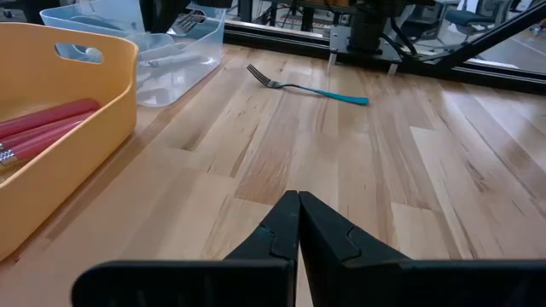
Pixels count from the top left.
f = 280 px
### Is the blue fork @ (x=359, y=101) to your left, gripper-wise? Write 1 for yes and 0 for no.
0

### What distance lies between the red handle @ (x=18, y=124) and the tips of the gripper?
~24.6 centimetres.

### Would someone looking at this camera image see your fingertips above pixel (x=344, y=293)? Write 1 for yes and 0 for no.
1.

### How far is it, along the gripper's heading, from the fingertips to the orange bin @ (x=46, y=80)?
~18.0 centimetres.

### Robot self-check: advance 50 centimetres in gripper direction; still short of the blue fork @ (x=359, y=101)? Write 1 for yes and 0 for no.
0

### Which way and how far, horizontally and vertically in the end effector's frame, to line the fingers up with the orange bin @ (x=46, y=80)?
23.5 centimetres to the left; 3.3 centimetres up.

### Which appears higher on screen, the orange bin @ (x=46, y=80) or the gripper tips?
The orange bin @ (x=46, y=80).

